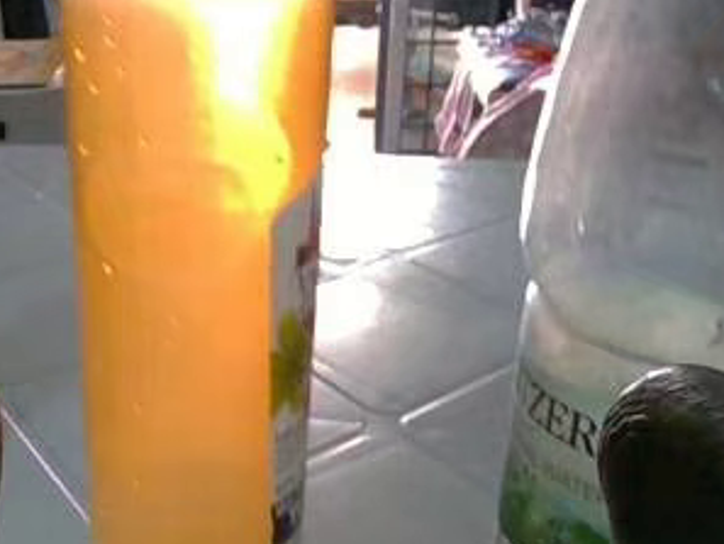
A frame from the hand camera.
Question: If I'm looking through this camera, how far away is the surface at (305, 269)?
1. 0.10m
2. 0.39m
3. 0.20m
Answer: 3

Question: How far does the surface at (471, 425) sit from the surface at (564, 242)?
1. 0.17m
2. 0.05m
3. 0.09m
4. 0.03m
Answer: 1

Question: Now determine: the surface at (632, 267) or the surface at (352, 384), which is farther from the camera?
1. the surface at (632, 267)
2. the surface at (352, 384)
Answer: 2

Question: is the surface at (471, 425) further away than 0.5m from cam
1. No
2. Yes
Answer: 1

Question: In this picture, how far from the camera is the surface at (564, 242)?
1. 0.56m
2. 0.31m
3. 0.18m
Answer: 3

